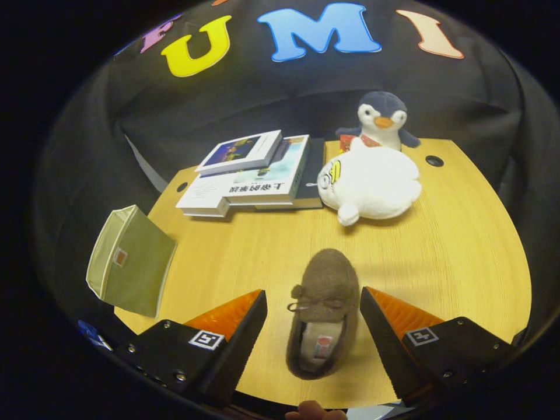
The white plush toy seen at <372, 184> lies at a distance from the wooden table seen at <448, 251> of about 199 mm.
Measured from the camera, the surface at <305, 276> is 262 mm away.
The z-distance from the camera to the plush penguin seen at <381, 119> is 283 mm.
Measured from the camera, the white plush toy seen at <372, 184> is 274 mm away.
